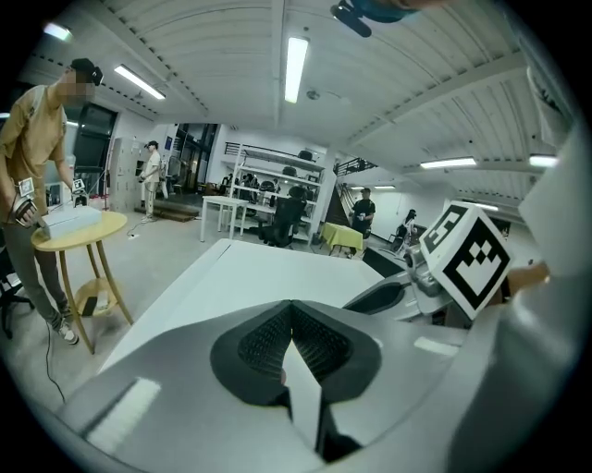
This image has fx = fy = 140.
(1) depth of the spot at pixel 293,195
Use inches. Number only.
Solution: 67.7
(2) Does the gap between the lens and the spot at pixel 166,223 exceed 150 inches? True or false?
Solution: False
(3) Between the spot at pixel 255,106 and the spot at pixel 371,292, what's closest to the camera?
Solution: spot at pixel 371,292
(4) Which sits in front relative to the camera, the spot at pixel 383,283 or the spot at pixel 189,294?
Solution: spot at pixel 383,283
